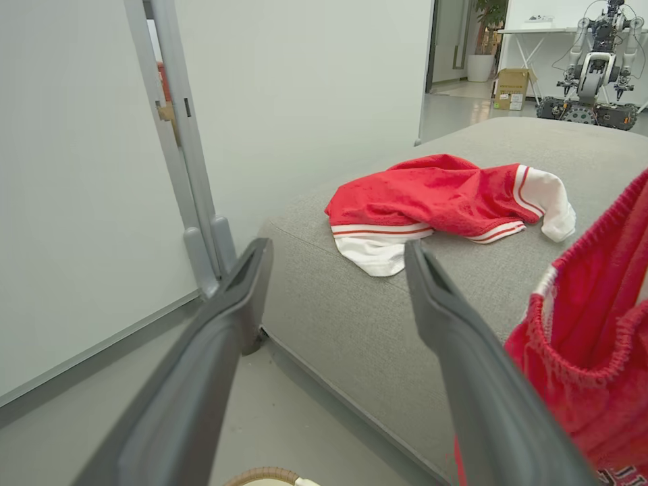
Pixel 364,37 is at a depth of 0.92 m.
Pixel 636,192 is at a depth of 0.16 m.
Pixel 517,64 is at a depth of 3.06 m.
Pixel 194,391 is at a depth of 0.06 m.
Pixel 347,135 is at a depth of 1.01 m.
